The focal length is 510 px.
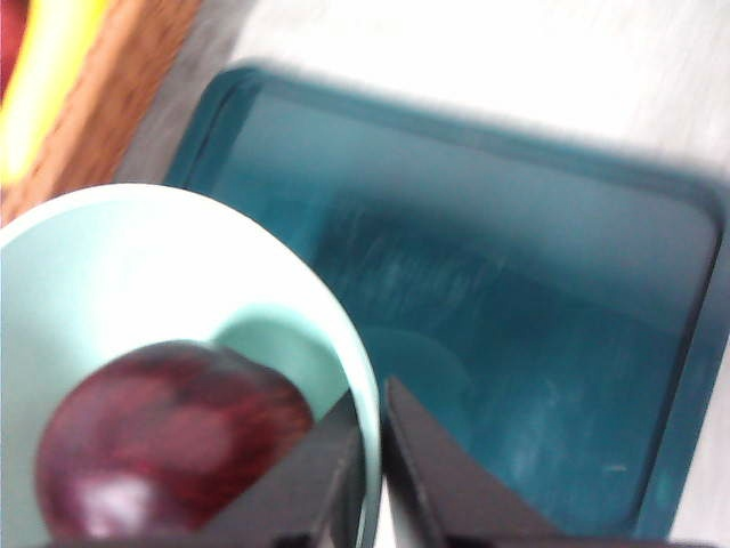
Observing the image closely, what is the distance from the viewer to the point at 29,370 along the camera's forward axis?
0.132 meters

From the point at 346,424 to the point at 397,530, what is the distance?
25 mm

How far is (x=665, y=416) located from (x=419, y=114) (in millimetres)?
168

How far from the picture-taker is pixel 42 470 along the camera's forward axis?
0.347 feet

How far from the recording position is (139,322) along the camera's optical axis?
0.144 metres

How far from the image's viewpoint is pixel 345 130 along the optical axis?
257 millimetres

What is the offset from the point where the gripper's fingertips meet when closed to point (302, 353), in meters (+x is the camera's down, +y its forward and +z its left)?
(-0.008, 0.016, 0.020)

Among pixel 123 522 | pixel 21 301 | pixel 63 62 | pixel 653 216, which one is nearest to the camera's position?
pixel 123 522

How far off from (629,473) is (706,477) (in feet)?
0.093

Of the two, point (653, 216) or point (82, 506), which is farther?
point (653, 216)

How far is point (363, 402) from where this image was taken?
94 mm

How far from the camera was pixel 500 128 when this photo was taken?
0.238 m

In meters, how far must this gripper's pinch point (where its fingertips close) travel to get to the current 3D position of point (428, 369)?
0.104

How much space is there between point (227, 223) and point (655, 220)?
0.182 metres

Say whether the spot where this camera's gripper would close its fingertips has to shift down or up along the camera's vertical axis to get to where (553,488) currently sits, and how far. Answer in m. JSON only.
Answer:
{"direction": "down", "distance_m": 0.055}

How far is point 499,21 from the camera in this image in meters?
0.252

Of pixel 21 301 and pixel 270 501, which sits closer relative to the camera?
pixel 270 501

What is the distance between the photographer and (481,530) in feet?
0.219

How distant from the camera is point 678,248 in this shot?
0.688 ft

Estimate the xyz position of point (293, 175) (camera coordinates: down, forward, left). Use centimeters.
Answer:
(-4.9, 25.9, 4.1)

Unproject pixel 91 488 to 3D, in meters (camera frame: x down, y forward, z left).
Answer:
(0.041, 0.099, 0.054)

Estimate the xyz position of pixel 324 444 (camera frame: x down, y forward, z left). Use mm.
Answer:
(30, 90, 9)

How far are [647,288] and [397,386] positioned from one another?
0.142 meters

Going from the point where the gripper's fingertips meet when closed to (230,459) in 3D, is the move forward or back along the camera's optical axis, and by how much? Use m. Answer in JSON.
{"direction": "back", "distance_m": 0.017}

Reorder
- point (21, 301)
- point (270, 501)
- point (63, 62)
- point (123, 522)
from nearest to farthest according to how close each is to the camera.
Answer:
point (270, 501), point (123, 522), point (21, 301), point (63, 62)

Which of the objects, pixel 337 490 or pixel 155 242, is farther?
pixel 155 242

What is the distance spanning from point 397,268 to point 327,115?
0.291 feet
